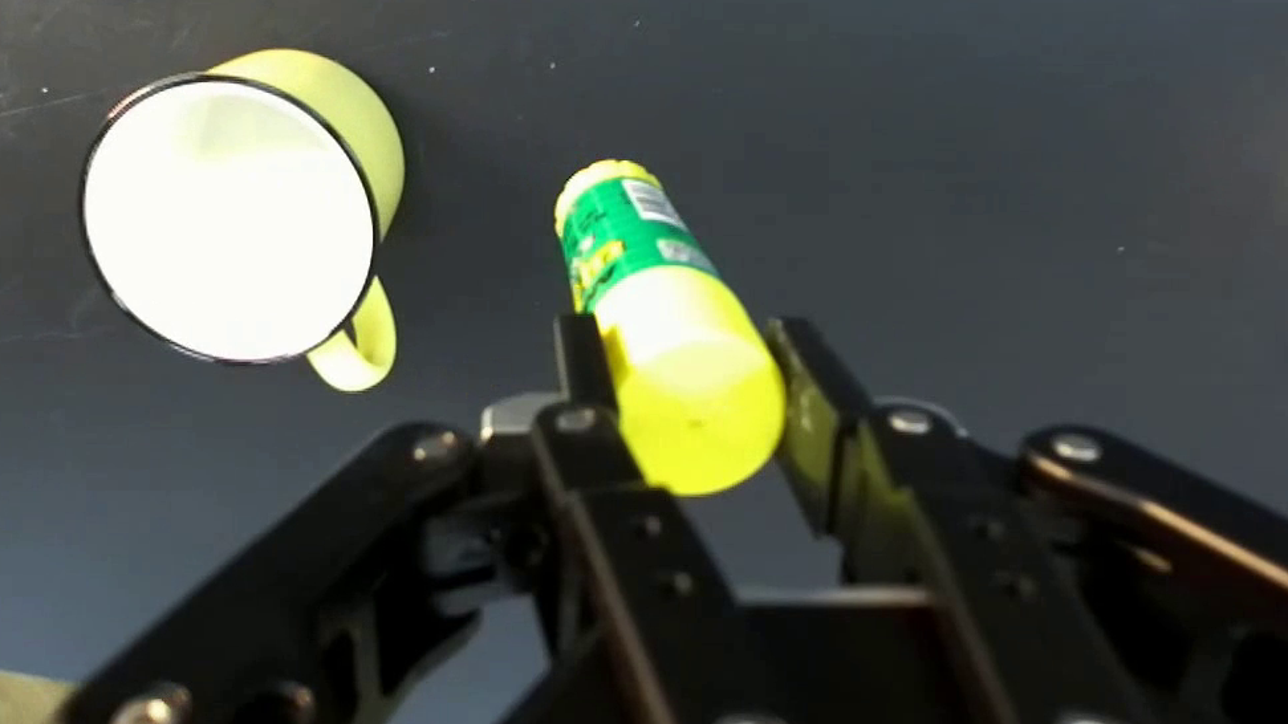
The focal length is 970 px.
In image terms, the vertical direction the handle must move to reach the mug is up.
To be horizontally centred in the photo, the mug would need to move right.
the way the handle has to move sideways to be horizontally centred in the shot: right.
